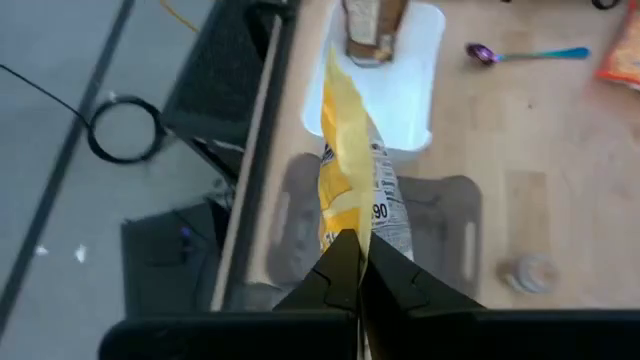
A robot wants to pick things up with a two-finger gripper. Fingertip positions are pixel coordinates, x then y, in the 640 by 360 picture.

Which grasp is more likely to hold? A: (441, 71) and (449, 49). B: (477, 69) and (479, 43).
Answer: B

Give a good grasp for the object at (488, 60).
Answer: [[478, 73], [485, 42]]

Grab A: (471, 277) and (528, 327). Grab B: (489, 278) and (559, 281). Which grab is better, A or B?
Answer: B

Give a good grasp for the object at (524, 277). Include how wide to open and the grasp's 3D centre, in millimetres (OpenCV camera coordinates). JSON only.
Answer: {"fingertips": [[516, 248], [530, 304]], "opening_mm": 57, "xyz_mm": [210, 96, 336]}

